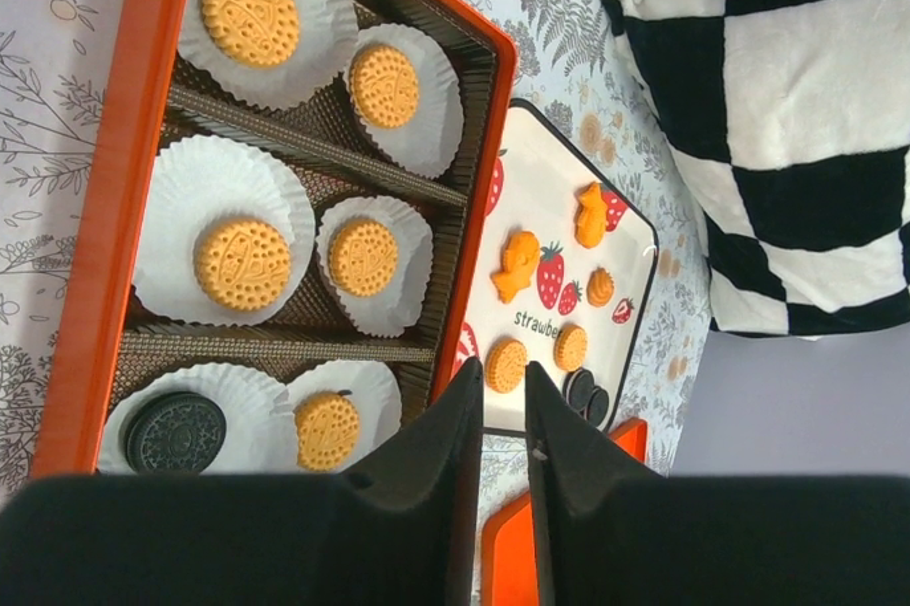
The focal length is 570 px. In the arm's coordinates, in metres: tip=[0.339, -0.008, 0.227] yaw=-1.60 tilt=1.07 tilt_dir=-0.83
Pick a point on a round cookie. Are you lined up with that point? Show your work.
Round cookie: at (243, 267)
Going straight down, the gripper lands at: (175, 279)
Gap right in the image ~ 0.032 m
Gap up in the image ~ 0.001 m
Image right, in the arm's axes = (cos(yaw), sin(yaw)) = (cos(-1.60), sin(-1.60)) = (-0.029, -1.000)
Image up, in the arm's axes = (-sin(yaw), cos(yaw)) = (1.000, -0.029)
Move = gap right * image right + gap up * image up = 0.032 * (-0.029, -1.000) + 0.001 * (1.000, -0.029) = (0.000, -0.032) m
Goal = tip + move = (0.339, -0.008) + (0.000, -0.032) = (0.339, -0.040) m
Length of the move = sqrt(0.000**2 + (-0.032)**2) = 0.032 m
Lined up (within 0.02 m)? 0.032 >= 0.02, so no
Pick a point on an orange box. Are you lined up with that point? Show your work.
Orange box: at (63, 436)
Going straight down, the gripper lands at: (175, 279)
Gap right in the image ~ -0.054 m
Gap up in the image ~ -0.057 m
Image right, in the arm's axes = (cos(yaw), sin(yaw)) = (cos(-1.60), sin(-1.60)) = (-0.029, -1.000)
Image up, in the arm's axes = (-sin(yaw), cos(yaw)) = (1.000, -0.029)
Move = gap right * image right + gap up * image up = -0.054 * (-0.029, -1.000) + (-0.057) * (1.000, -0.029) = (-0.055, 0.056) m
Goal = tip + move = (0.339, -0.008) + (-0.055, 0.056) = (0.284, 0.048) m
Length of the move = sqrt((-0.055)**2 + 0.056**2) = 0.078 m
Lined up (within 0.02 m)? 0.078 >= 0.02, so no
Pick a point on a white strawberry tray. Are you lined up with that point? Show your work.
White strawberry tray: at (544, 171)
Going straight down, the gripper lands at: (175, 279)
Gap right in the image ~ 0.321 m
Gap up in the image ~ 0.047 m
Image right, in the arm's axes = (cos(yaw), sin(yaw)) = (cos(-1.60), sin(-1.60)) = (-0.029, -1.000)
Image up, in the arm's axes = (-sin(yaw), cos(yaw)) = (1.000, -0.029)
Move = gap right * image right + gap up * image up = 0.321 * (-0.029, -1.000) + 0.047 * (1.000, -0.029) = (0.038, -0.322) m
Goal = tip + move = (0.339, -0.008) + (0.038, -0.322) = (0.377, -0.330) m
Length of the move = sqrt(0.038**2 + (-0.322)**2) = 0.324 m
Lined up (within 0.02 m)? 0.324 >= 0.02, so no
